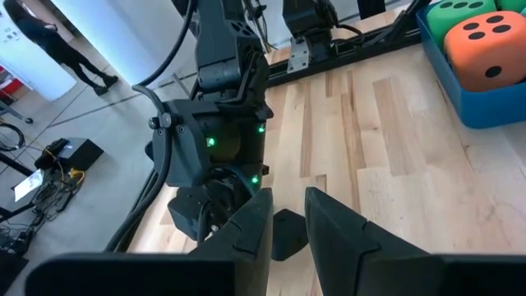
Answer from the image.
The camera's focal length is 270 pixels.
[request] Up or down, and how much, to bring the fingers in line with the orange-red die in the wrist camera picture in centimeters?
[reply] Target offset 7.0 cm up.
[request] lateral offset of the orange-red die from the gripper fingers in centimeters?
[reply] Just about 26.2 cm right.
